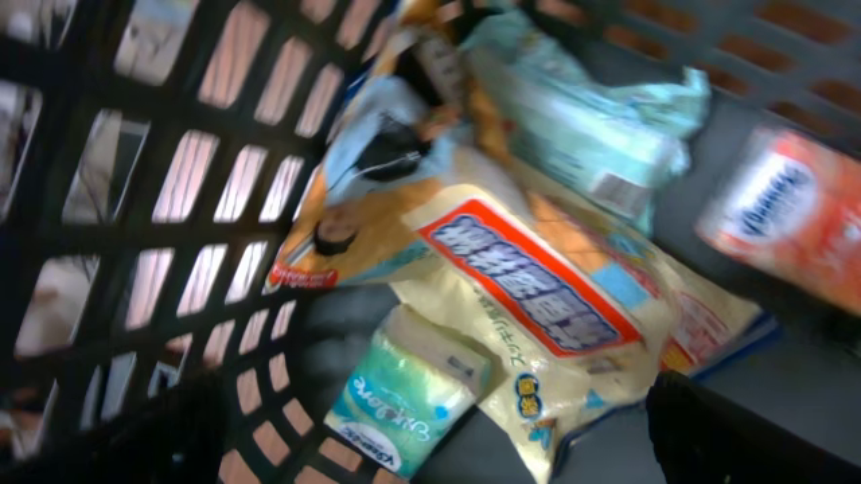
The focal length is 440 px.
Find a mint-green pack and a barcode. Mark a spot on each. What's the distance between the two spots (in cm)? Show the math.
Mint-green pack: at (417, 381), depth ≈ 19.5 cm
Barcode: at (616, 192), depth ≈ 19.1 cm
Gap in the image plane ≈ 12.1 cm
Depth gap = 19.5 - 19.1 = 0.4 cm
Straight-line distance = sqrt(gap in the image plane^2 + depth gap^2) = sqrt(12.1^2 + 0.4^2) = 12.1 cm
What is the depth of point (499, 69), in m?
0.190
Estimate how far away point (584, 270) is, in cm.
15.4
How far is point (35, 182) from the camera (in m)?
0.087
